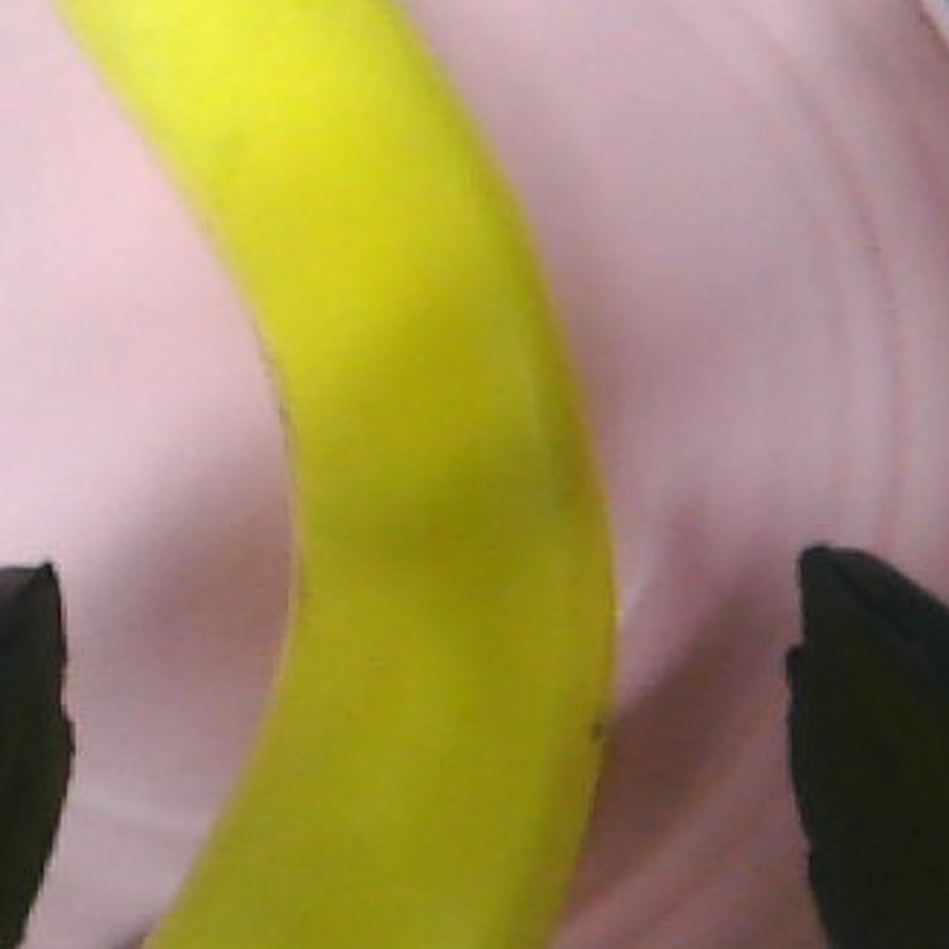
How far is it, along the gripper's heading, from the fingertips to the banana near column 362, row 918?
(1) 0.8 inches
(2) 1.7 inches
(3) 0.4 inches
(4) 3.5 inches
3
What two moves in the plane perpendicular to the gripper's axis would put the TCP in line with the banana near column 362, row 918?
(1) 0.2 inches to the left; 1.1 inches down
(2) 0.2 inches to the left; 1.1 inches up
1
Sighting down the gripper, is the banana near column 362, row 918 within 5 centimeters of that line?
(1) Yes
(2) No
1
